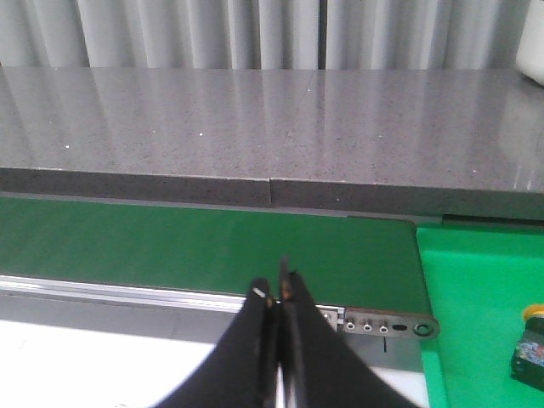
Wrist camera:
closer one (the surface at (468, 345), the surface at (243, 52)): The surface at (468, 345)
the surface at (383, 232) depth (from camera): 47.4 cm
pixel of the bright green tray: (476, 297)
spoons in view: No
